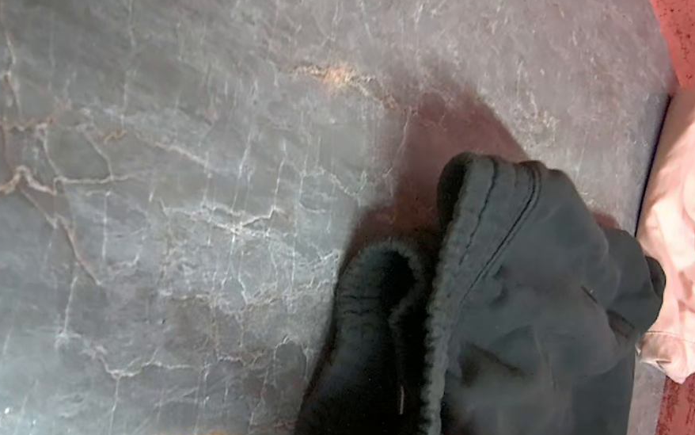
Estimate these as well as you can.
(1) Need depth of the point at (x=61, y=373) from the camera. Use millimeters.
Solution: The depth is 182 millimeters.
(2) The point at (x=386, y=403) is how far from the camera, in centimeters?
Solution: About 28.9 centimeters.
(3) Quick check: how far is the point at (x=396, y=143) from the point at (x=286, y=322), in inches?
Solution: Around 4.5 inches.
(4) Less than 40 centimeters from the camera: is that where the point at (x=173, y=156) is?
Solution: yes
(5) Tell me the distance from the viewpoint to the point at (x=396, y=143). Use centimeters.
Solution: I'd say 30.8 centimeters.
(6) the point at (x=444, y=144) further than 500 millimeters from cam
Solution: no
